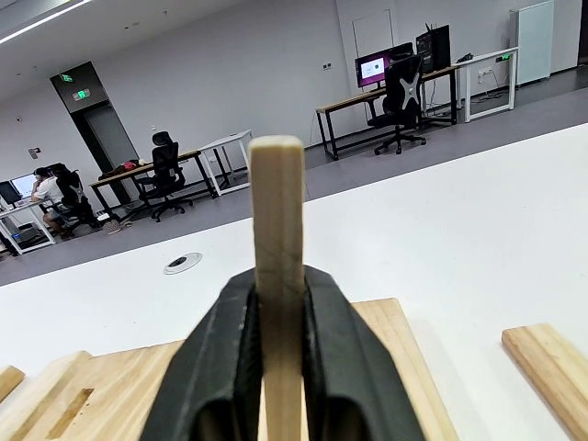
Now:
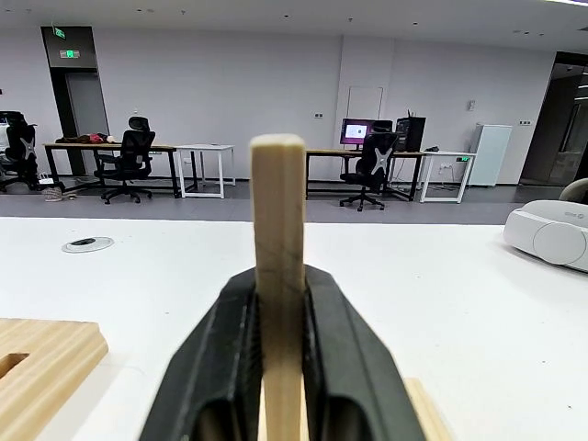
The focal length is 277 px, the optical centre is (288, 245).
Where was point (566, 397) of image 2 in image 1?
out of view
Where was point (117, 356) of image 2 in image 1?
hidden
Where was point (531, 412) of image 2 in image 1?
out of view
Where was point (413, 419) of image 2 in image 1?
on the gripper
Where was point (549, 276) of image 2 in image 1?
out of view
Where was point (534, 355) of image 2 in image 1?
out of view
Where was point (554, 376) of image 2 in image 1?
out of view
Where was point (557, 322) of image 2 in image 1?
out of view
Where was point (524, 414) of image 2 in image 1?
out of view
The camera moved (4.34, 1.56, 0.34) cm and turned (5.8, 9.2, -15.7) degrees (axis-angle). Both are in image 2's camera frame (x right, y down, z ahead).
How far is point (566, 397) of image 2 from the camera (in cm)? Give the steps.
In image 1: out of view, so can't triangulate
Depth: about 17.8 cm
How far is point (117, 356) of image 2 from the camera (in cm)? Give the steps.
In image 1: hidden, so can't triangulate
Depth: about 19.2 cm
